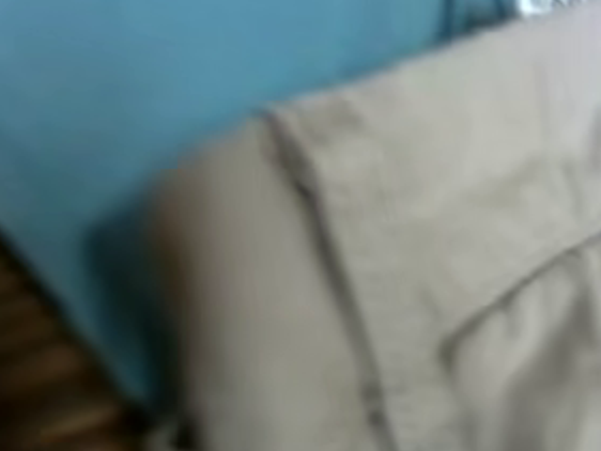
The distance of the point at 514,5 from the blue shirt at 122,43 is about 8 cm.
The depth of the point at 514,5 minus the depth of the point at 144,270 comes out to 4 cm.
Looking through the camera, the point at 82,238 is about 10 cm away.
